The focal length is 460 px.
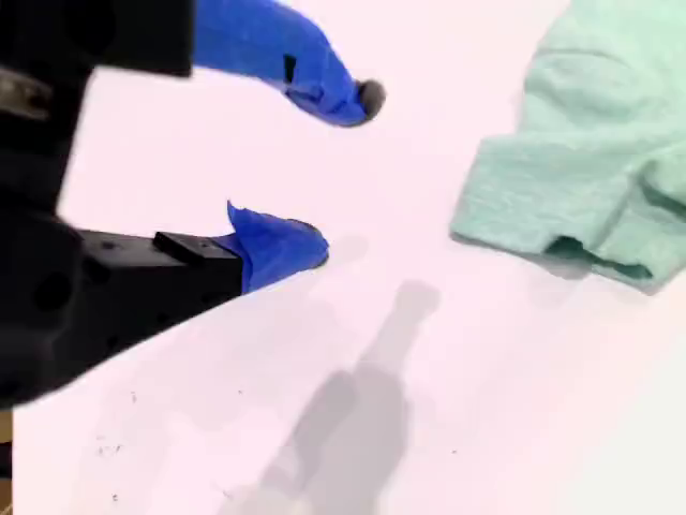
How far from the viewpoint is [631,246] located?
0.16m
